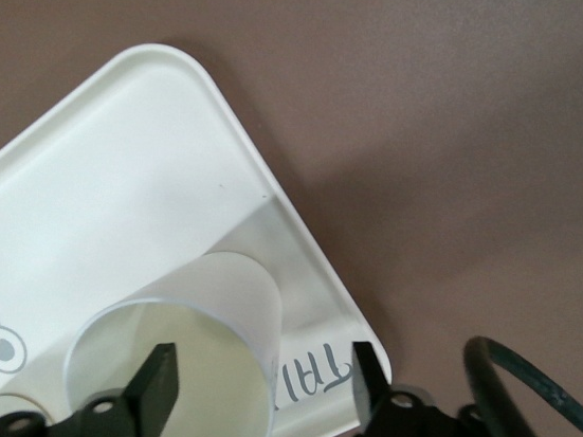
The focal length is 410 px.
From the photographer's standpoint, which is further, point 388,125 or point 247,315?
point 388,125

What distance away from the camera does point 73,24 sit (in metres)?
0.202

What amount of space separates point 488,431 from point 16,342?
0.869 feet

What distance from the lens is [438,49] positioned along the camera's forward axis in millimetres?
183

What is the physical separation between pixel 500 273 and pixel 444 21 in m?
0.123

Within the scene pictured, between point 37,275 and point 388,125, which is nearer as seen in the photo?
point 388,125

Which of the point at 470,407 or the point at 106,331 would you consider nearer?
the point at 470,407

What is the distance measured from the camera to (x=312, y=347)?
0.719ft

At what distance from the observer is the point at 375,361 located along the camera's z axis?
0.138 metres

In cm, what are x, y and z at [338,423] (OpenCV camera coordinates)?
(2.5, 11.0, 22.1)

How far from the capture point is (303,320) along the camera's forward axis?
216 mm

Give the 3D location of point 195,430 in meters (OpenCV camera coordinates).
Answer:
(-0.039, 0.086, 0.168)

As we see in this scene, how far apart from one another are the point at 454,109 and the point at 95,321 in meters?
0.176

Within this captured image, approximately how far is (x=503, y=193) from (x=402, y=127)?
5.7 centimetres

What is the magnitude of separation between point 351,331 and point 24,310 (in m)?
0.193

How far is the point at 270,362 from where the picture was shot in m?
0.147

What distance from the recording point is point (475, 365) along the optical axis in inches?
4.53

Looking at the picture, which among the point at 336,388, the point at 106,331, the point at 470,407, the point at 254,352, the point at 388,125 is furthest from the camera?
the point at 336,388

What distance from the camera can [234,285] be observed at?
16.7 cm

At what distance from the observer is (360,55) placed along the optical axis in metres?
0.188

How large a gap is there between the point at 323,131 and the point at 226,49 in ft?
0.201

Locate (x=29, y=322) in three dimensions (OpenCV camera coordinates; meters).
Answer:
(-0.157, 0.062, 0.244)

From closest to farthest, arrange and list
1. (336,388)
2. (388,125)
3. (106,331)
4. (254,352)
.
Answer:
(254,352)
(106,331)
(388,125)
(336,388)
